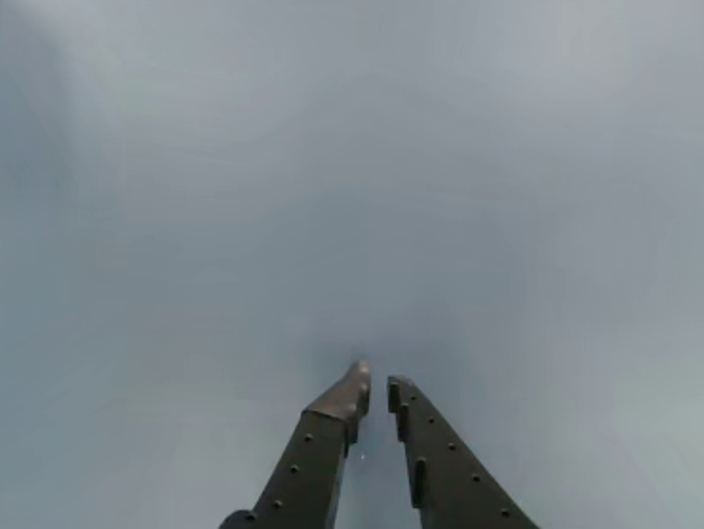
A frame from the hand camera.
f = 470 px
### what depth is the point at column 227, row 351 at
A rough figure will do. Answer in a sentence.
The distance from the camera to the point at column 227, row 351 is 17 centimeters.

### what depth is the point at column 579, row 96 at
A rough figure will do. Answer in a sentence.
The point at column 579, row 96 appears at a camera distance of 17 centimeters.

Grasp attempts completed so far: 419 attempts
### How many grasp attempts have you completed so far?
419 attempts

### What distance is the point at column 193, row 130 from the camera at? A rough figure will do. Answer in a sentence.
From where the picture was taken, the point at column 193, row 130 is about 19 centimeters away.

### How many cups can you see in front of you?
None

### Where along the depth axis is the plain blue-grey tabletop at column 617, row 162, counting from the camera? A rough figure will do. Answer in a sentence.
The plain blue-grey tabletop at column 617, row 162 has a depth from the camera of 17 centimeters.

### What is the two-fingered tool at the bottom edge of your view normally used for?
Gripping and holding objects

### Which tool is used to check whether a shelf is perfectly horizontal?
A spirit level

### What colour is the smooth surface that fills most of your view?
The surface is a pale blue-grey.

